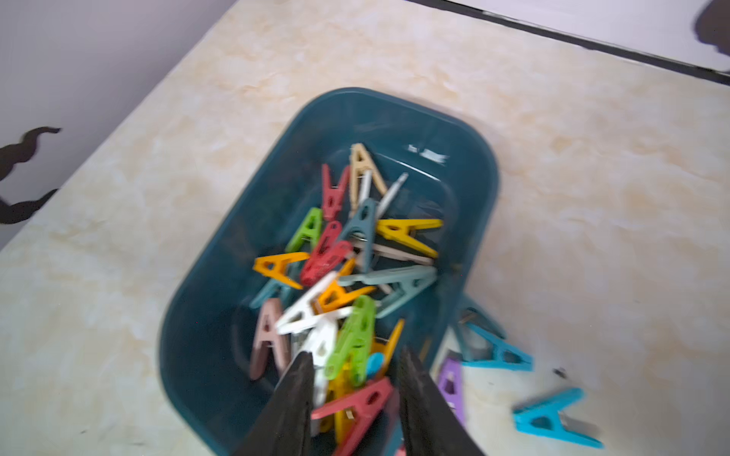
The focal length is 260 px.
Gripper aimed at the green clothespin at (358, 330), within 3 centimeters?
No

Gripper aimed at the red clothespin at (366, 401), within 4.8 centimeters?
No

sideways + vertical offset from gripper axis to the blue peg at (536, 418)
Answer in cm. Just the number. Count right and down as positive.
(+12.0, +10.0)

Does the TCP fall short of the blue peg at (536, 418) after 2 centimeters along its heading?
Yes

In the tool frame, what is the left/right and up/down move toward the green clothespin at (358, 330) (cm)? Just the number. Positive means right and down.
(-0.1, +5.5)

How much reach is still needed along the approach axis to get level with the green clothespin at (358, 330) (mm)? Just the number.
67

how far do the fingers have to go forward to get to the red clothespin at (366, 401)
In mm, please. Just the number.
39

